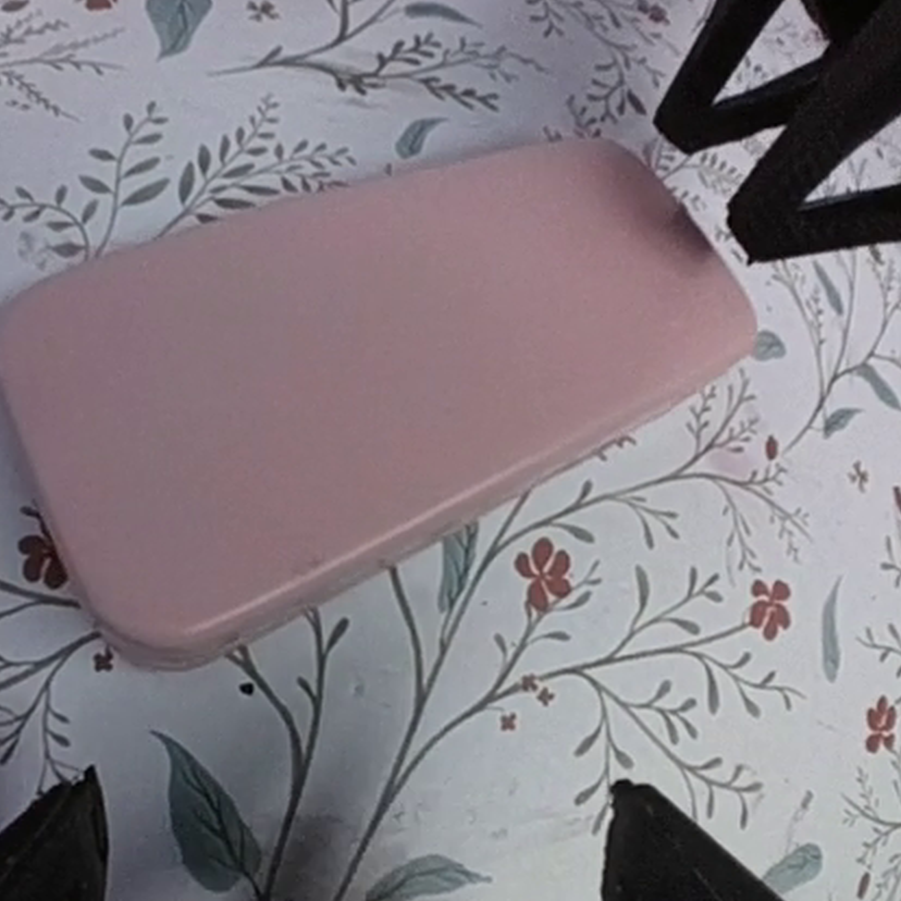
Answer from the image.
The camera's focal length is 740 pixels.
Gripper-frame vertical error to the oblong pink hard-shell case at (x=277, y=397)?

0.044m up

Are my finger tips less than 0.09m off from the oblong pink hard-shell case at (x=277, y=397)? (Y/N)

Y

